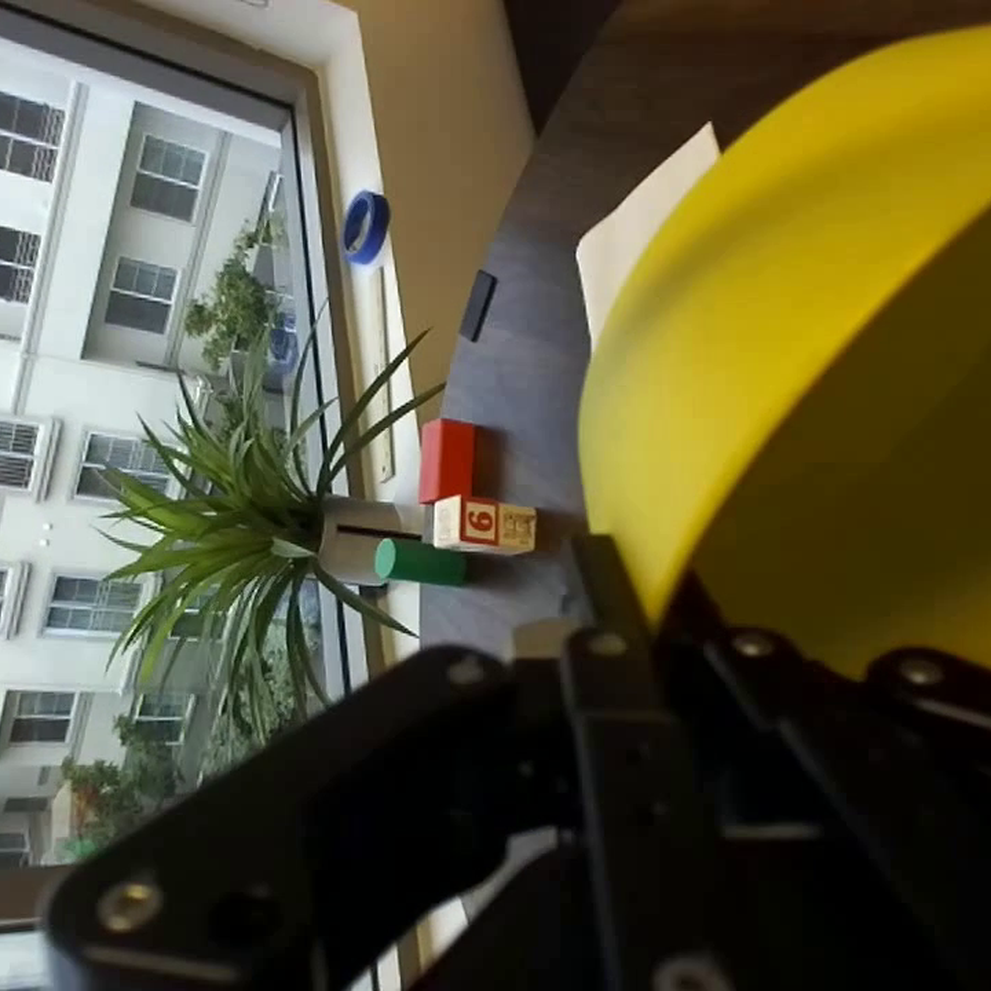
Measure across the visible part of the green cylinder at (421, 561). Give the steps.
Physical size ≈ 6.2 cm
Edge pixels: (374, 557), (463, 566)
Size in the image = sqrt((463 - 374)^2 + (566 - 557)^2) = 89 px
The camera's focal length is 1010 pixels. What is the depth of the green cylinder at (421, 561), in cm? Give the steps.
Depth = focal length * physical size / size in the image = 1010 * 6.2 / 89 = 70.4 cm
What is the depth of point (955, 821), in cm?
8.9
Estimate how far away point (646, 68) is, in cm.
62.3
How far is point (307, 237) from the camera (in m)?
1.479
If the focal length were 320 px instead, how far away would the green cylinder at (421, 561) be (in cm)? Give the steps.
Depth = focal length * physical size / size in the image = 320 * 6.2 / 89 = 22.3 cm
